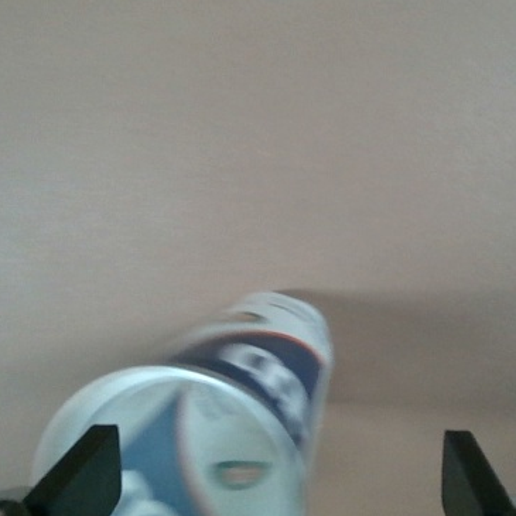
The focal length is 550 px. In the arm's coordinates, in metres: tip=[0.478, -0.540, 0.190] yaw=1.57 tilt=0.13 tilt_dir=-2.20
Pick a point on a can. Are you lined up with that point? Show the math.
Can: at (217, 423)
Going straight down, the gripper lands at: (284, 454)
Offset right in the picture ≈ -0.026 m
Offset up in the picture ≈ 0.004 m
Picture right, in the arm's axes = (cos(yaw), sin(yaw)) = (cos(1.57), sin(1.57)) = (0.001, 1.000)
Picture up, in the arm's axes = (-sin(yaw), cos(yaw)) = (-1.000, 0.001)
Move = offset right · picture right + offset up · picture up = -0.026 · (0.001, 1.000) + 0.004 · (-1.000, 0.001) = (-0.004, -0.026) m
New position = tip + move = (0.478, -0.540) + (-0.004, -0.026) = (0.474, -0.566) m
Length of the move = √((-0.004)² + (-0.026)²) = 0.026 m
Lined up (within 0.02 m)? 0.026 ≥ 0.02, so no
